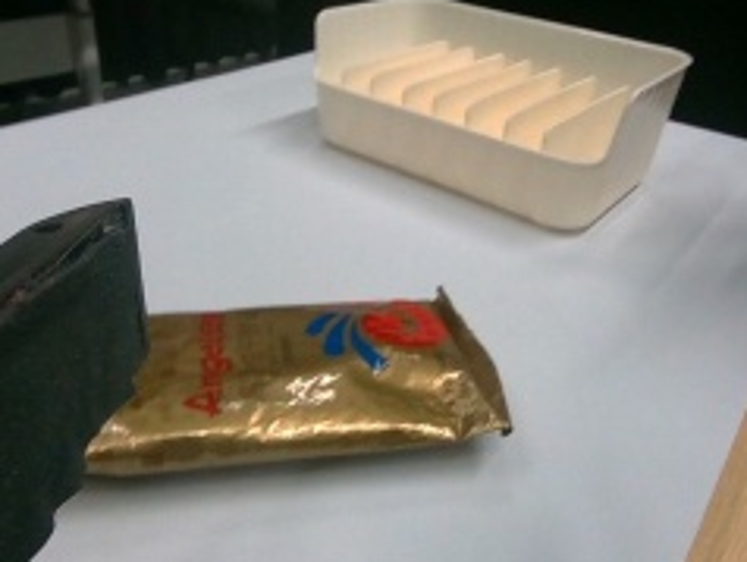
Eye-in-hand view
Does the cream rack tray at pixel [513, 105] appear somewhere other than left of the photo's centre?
Yes

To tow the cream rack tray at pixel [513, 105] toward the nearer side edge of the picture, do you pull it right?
Yes

